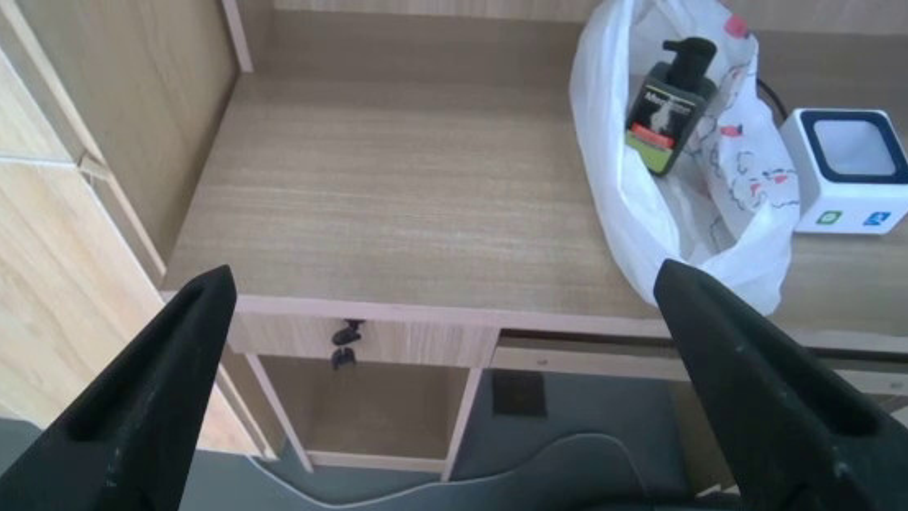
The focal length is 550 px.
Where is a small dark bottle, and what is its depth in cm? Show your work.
Position in the image: (675, 96)
Opposite edges: (643, 87), (699, 116)
Apparent size = sqrt((699 - 643)**2 + (116 - 87)**2) = 63 px
Physical size ~ 5.9 cm
Distance = focal length * physical size / apparent size = 550 * 5.9 / 63 = 51.5 cm
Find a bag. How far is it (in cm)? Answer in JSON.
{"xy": [708, 216], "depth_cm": 53.9}
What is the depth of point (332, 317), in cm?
52.6
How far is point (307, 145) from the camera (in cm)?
59.5
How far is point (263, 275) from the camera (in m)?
0.50
